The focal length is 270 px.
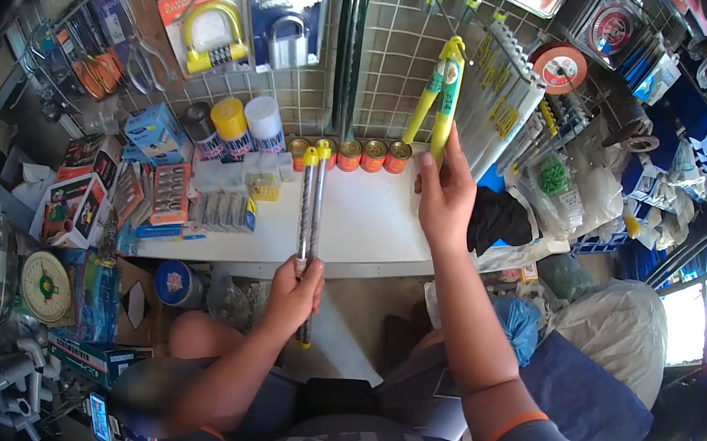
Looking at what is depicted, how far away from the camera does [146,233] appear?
1.624 feet

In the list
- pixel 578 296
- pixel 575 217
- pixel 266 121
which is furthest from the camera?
pixel 578 296

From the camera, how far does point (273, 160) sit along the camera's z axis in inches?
20.10

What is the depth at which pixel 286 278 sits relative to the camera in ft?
1.25

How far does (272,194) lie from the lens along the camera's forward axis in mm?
586

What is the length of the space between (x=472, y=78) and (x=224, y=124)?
45.7 cm

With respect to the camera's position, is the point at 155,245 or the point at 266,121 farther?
the point at 155,245

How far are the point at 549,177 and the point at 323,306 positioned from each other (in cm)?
78.6

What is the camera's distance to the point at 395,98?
1.713 ft

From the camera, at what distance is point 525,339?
566 mm

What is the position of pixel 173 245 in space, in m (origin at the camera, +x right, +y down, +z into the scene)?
(-0.421, 0.056, 0.522)

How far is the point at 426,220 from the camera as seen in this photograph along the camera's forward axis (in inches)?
12.93

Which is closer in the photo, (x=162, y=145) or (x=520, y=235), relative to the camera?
(x=162, y=145)

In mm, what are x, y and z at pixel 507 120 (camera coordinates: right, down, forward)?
(205, -135, 301)

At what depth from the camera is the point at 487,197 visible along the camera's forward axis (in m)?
0.53

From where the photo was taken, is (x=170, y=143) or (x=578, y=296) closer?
(x=170, y=143)

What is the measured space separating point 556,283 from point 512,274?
0.28 metres

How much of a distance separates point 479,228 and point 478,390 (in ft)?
1.08

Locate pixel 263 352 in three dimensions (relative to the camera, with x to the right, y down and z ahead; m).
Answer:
(-0.132, 0.191, 0.342)

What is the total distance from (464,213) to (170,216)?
57.1 cm

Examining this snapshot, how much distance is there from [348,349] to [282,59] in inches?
32.32

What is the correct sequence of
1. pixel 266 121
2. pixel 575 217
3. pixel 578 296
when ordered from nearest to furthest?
pixel 266 121
pixel 575 217
pixel 578 296

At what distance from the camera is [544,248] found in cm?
57.3
